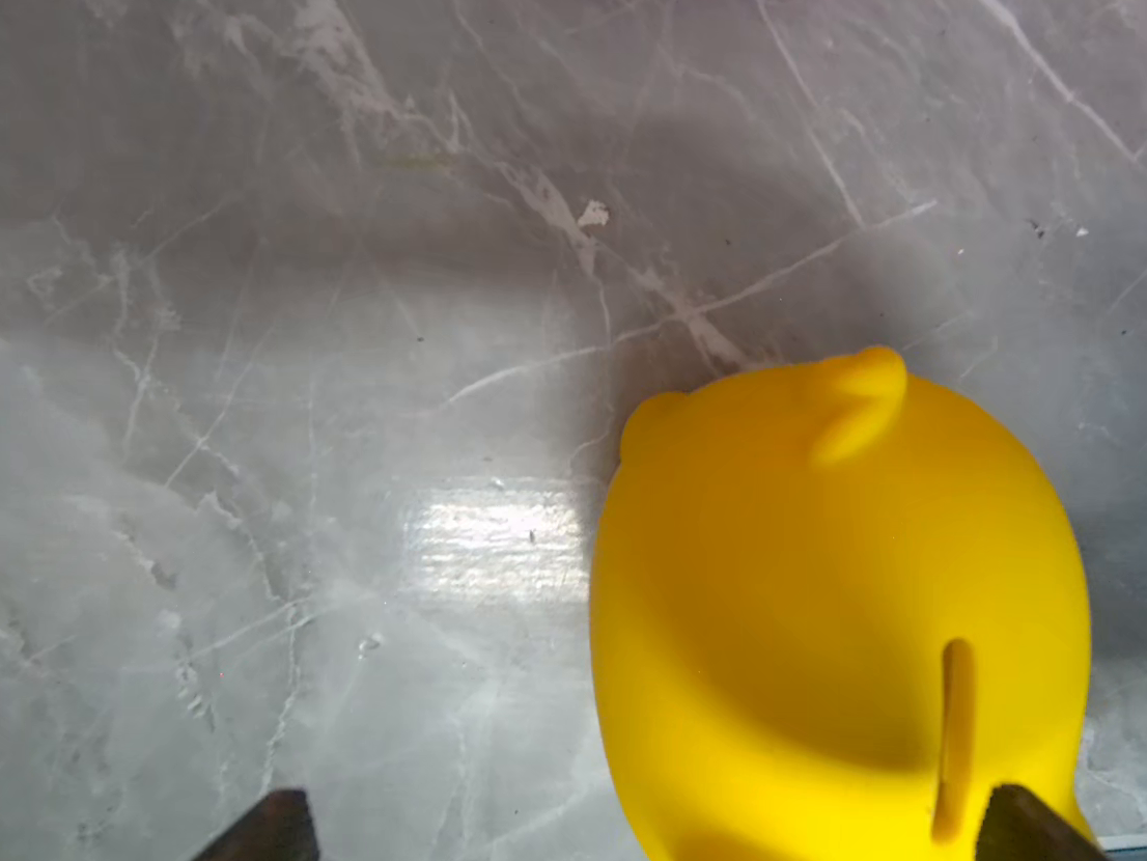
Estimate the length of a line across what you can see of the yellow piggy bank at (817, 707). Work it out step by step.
Actual size ~ 8.8 cm
Edges: (607, 760), (1090, 640)
Apparent size = sqrt((1090 - 607)**2 + (760 - 640)**2) = 498 px
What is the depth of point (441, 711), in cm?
20.4
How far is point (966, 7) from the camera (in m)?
0.17
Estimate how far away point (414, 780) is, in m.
0.21
